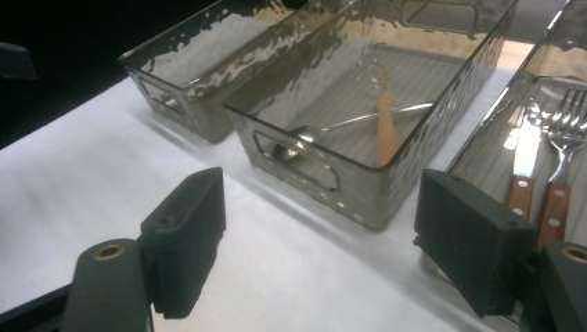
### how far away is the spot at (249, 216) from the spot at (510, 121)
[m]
0.253 metres

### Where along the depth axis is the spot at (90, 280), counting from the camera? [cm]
5.6 centimetres

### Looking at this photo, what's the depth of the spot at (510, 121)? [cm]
27.4 centimetres

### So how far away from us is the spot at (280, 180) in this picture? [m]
0.285 metres

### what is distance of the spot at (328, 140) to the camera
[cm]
30.4 centimetres

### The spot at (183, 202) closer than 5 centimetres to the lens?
nope

